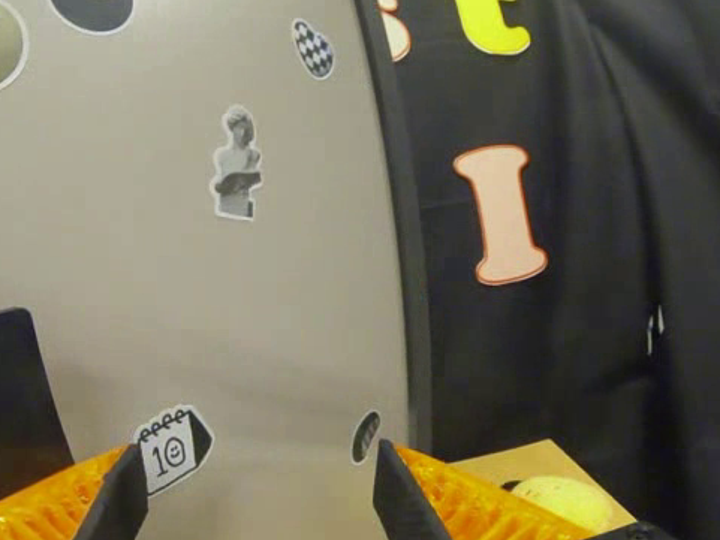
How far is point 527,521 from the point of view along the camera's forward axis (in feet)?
0.33

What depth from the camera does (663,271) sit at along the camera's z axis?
848 millimetres

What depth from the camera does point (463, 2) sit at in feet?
3.13

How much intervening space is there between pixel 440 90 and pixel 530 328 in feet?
1.93

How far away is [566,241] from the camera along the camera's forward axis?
991 mm

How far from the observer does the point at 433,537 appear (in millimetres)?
99

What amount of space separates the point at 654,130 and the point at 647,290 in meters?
0.37

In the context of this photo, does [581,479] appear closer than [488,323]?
Yes

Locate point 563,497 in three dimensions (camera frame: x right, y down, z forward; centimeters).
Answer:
(30.2, 35.2, 56.0)

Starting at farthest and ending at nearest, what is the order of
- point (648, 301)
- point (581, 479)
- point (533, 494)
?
point (648, 301)
point (581, 479)
point (533, 494)

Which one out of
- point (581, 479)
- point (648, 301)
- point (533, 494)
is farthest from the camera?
point (648, 301)

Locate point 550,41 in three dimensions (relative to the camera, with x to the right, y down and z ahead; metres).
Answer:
(0.503, -0.618, 0.999)

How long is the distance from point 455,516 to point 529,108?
105.3cm

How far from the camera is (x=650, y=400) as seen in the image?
2.896ft

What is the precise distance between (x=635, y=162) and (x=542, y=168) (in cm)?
22.1

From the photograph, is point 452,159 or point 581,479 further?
point 452,159

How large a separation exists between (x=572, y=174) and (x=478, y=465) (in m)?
0.72

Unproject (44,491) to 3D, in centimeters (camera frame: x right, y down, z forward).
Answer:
(-8.4, 7.3, 9.9)

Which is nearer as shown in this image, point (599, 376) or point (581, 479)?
point (581, 479)

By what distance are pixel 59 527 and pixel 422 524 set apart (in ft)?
0.30

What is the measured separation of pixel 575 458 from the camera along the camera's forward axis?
38.87 inches

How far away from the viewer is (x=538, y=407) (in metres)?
1.00

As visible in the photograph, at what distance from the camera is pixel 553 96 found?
0.99 metres
